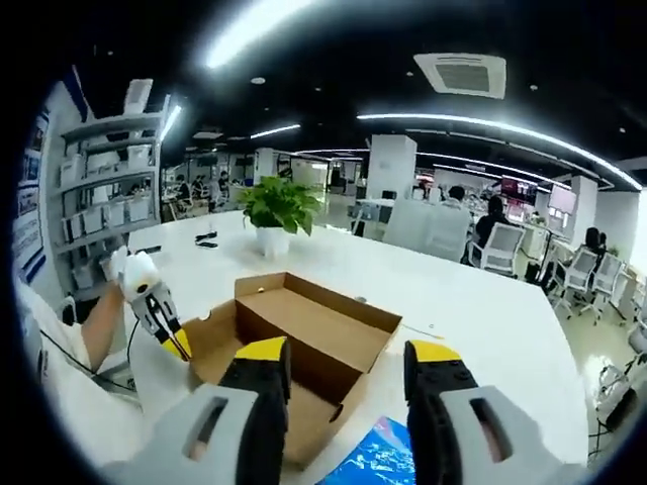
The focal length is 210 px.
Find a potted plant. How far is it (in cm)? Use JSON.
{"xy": [281, 206], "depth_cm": 76.2}
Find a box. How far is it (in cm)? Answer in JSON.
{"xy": [338, 333], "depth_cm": 34.4}
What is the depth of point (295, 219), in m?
0.799
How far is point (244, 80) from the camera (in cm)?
222.3
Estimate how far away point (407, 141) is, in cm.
474.6
